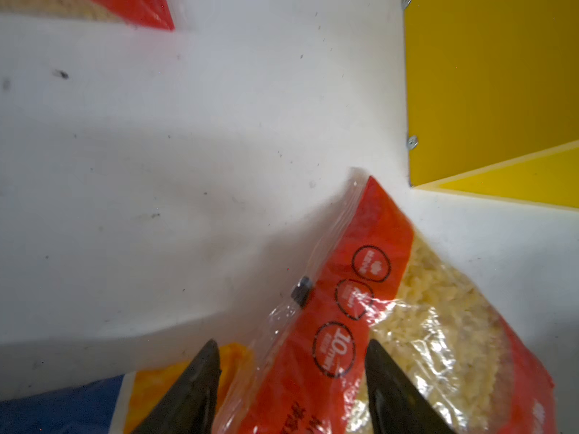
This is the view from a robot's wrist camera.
Prompt: Work out how far the spot at pixel (511, 366) is from the camera's viewpoint.
Response: 6.3 inches.

Prompt: Estimate the distance that separates the spot at pixel (113, 182) and the spot at pixel (192, 398).
Response: 4.6 inches.

Prompt: How far is the spot at pixel (519, 179) from where the picture was taken?
Response: 9.3 inches.

